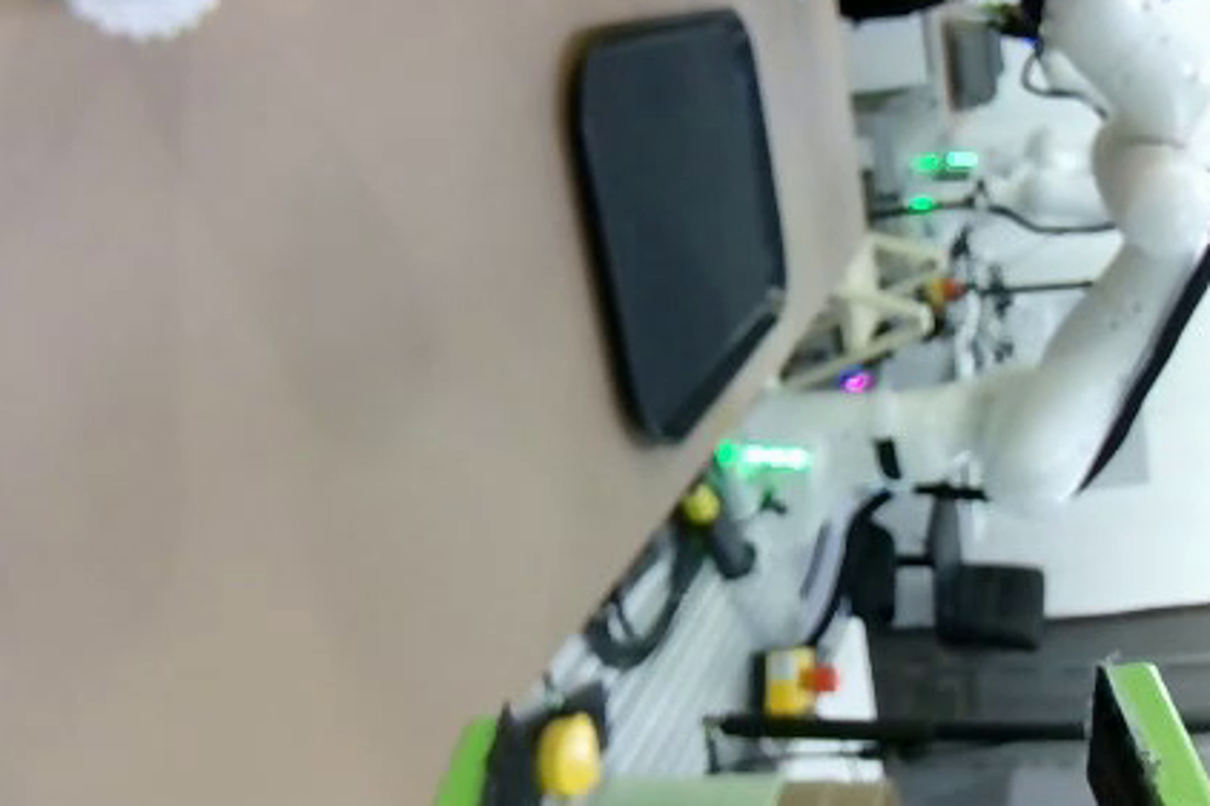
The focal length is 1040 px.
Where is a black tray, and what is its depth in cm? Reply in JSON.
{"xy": [683, 219], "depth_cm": 70.0}
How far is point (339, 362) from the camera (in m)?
0.40
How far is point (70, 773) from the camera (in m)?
0.26
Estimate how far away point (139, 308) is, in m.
0.31
